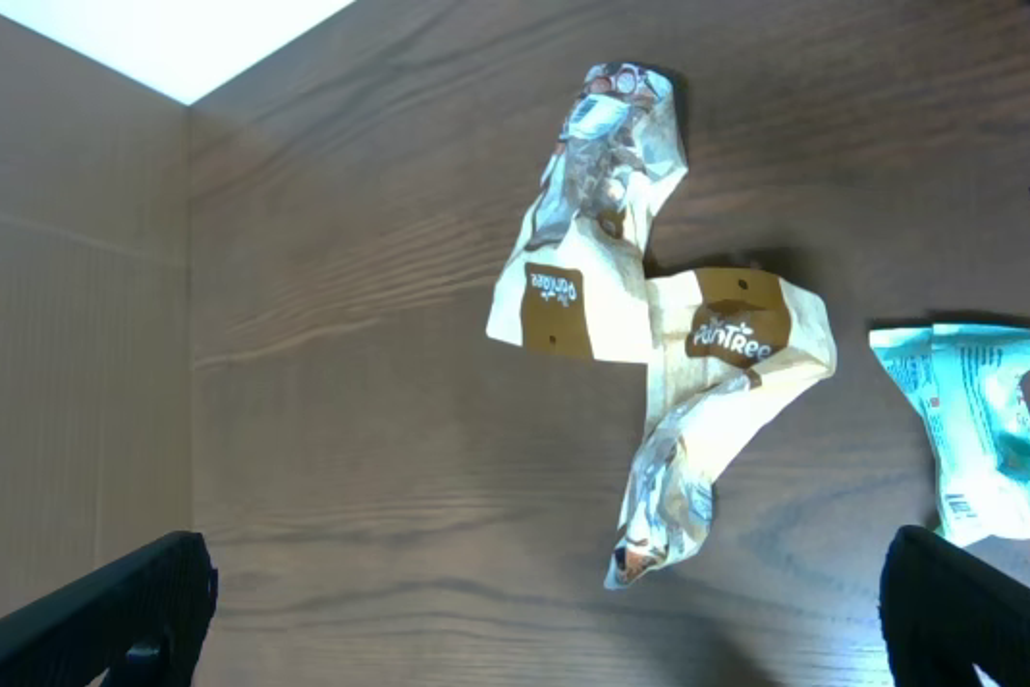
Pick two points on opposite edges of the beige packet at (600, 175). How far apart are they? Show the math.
Actual span ≈ 22.0 cm
Endpoints: (565, 354), (622, 64)
Span in pixels = sqrt((622 - 565)^2 + (354 - 64)^2) = 296 px
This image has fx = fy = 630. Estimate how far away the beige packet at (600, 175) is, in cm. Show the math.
Depth = focal length * actual span / span in pixels = 630 * 22.0 / 296 = 46.8 cm
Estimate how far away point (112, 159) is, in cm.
69.7
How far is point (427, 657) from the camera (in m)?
0.512
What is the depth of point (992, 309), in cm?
34.9
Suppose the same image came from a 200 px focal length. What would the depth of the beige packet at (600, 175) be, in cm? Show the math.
Depth = focal length * actual span / span in pixels = 200 * 22.0 / 296 = 14.9 cm
